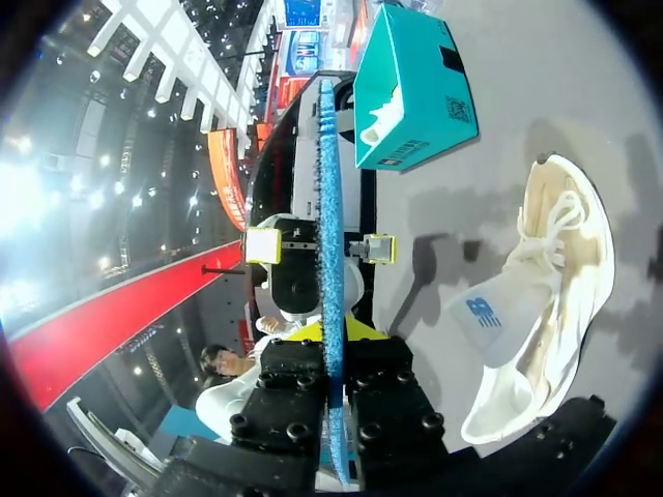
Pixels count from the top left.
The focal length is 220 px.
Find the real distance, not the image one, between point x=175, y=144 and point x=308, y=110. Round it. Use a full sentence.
A string stretched from point x=175, y=144 to point x=308, y=110 would measure 4.3 m.
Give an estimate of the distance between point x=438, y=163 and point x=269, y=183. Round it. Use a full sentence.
The Euclidean distance from point x=438, y=163 to point x=269, y=183 measures 2.4 m.
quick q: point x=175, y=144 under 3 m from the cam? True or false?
False
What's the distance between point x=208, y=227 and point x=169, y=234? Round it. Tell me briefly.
Straight-line distance, point x=208, y=227 to point x=169, y=234: 1.4 m.
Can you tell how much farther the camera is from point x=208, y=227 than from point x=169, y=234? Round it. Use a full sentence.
The depth of point x=208, y=227 exceeds that of point x=169, y=234 by 1.4 m.
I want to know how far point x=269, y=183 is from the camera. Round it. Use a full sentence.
Along the camera's viewing axis, point x=269, y=183 is 2.5 m out.
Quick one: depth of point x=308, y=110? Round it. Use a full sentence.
The camera is separated from point x=308, y=110 by 2.4 m.
